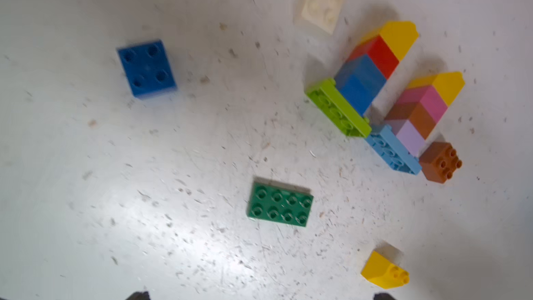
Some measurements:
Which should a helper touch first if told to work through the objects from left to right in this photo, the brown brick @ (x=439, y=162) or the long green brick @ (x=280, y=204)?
The long green brick.
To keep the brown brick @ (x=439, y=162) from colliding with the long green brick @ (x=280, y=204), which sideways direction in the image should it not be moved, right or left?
Left.
